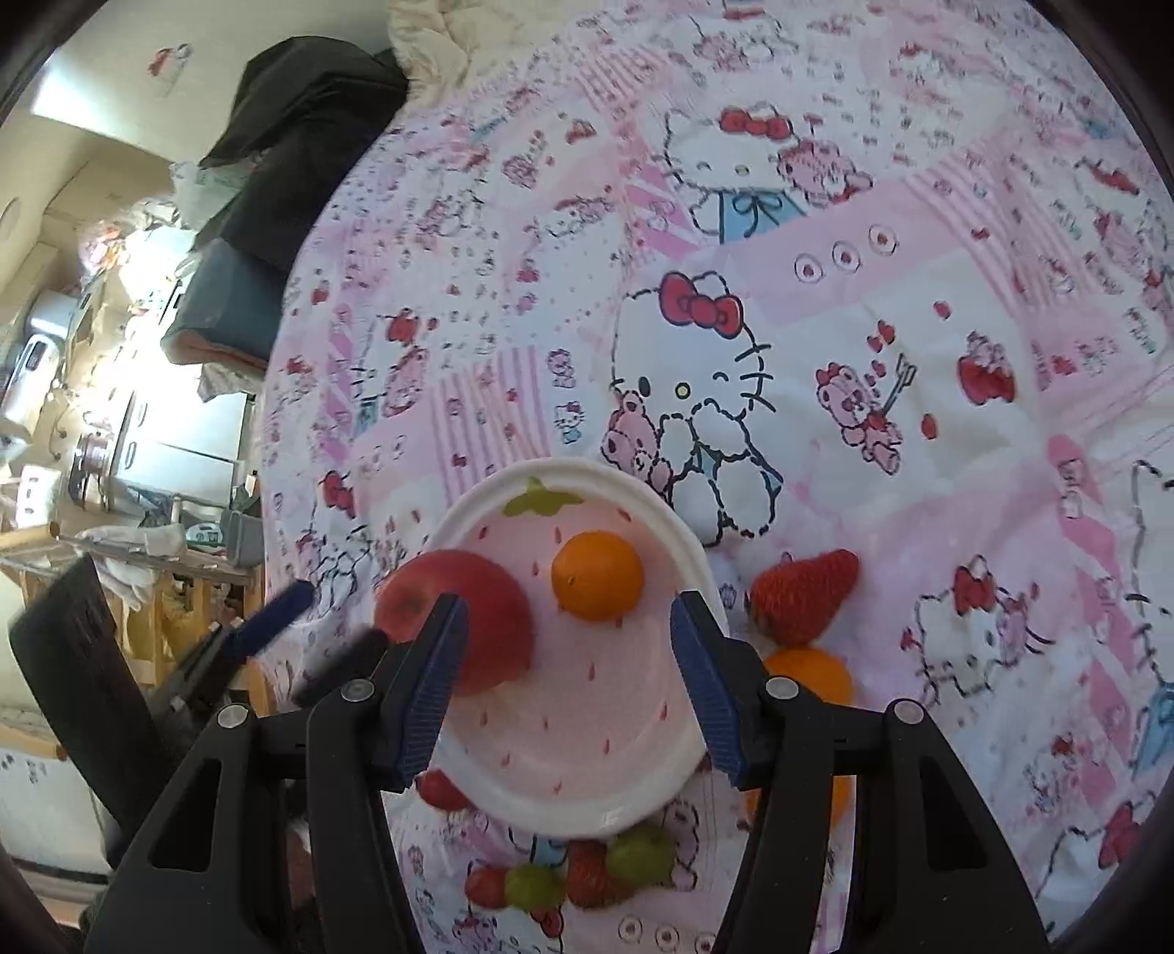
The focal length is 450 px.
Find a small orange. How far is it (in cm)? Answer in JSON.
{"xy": [596, 571], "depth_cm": 19.7}
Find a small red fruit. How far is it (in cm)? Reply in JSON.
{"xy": [434, 787], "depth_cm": 21.3}
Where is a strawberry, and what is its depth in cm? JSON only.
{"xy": [792, 601], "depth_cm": 14.6}
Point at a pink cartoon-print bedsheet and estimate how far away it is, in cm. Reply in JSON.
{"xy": [837, 273], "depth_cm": 16.7}
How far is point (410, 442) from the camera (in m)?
0.294
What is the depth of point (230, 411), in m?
2.100
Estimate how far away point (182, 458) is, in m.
1.768
